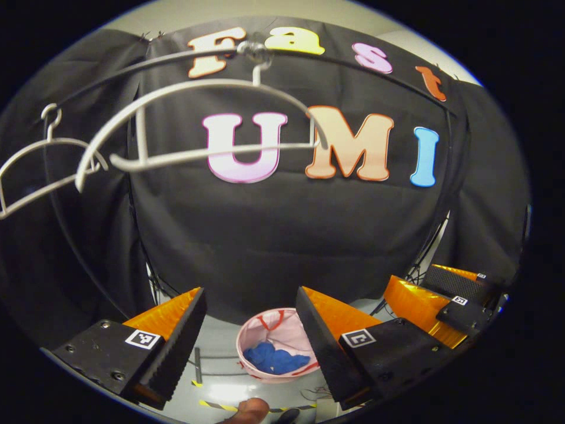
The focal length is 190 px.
The distance between the lens and pixel (283, 215) is 72 cm.
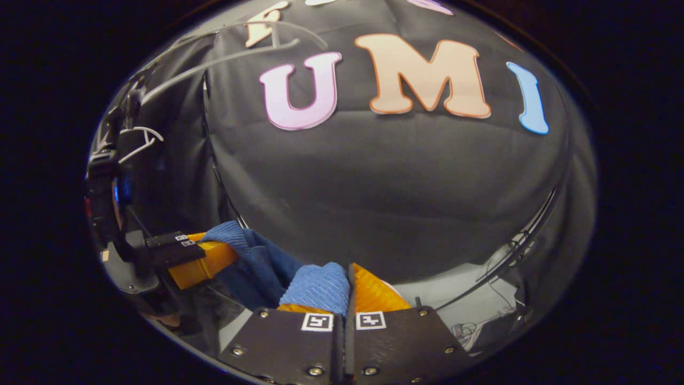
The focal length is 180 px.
The distance between the lens and pixel (334, 234) is 67 cm.
